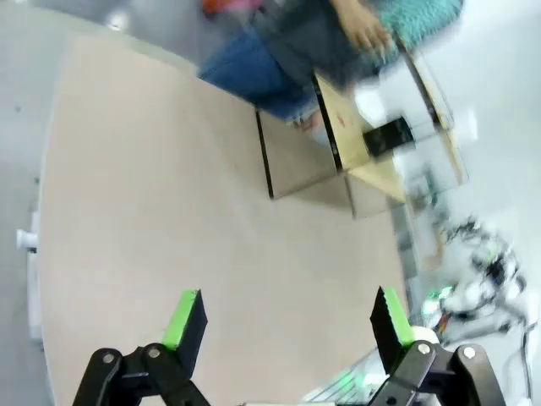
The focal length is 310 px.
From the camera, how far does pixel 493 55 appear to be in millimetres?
1941

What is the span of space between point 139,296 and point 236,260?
7.02 inches

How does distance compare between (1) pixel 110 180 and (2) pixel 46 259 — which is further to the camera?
(1) pixel 110 180

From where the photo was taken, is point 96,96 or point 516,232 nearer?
point 96,96

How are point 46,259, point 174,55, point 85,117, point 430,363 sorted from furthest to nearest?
point 174,55 > point 85,117 > point 46,259 > point 430,363

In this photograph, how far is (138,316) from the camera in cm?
32.2

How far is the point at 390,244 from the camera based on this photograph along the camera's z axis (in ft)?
3.652

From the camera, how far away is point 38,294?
0.784 feet

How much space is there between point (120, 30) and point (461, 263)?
10.293ft

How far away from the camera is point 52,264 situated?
0.261 meters

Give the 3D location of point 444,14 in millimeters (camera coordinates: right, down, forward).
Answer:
(474, -527, 623)

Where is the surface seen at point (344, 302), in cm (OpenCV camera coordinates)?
(17.9, 23.0, 70.7)

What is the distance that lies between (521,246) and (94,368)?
384.3 centimetres

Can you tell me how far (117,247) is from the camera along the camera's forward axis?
1.080 feet

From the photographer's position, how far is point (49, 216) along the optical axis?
0.893 ft

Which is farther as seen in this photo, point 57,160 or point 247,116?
point 247,116

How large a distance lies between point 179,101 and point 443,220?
3.014 meters

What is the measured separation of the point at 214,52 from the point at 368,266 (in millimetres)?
1923

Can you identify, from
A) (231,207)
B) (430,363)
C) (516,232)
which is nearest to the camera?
(430,363)

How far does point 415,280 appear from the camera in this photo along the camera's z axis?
6.383 ft

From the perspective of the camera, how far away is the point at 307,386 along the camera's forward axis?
511 mm

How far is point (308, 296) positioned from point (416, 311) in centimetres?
165.7

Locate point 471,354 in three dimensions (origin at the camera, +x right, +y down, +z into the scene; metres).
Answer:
(0.068, 0.050, 0.079)
